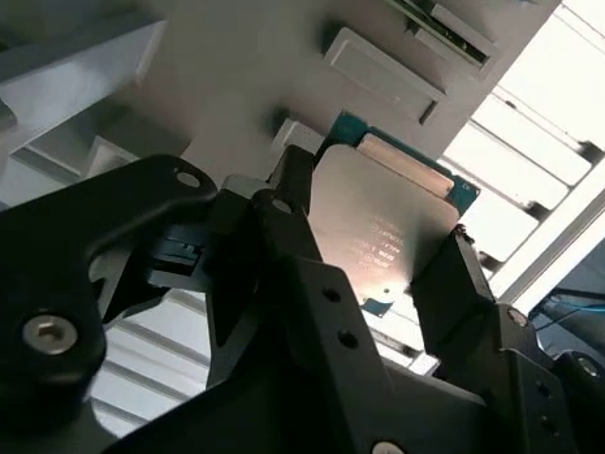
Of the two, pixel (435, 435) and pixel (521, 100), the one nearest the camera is pixel (435, 435).
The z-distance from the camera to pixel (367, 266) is 146 mm.
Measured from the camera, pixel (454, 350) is 119 mm away.
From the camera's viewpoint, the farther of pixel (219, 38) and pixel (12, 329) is pixel (219, 38).
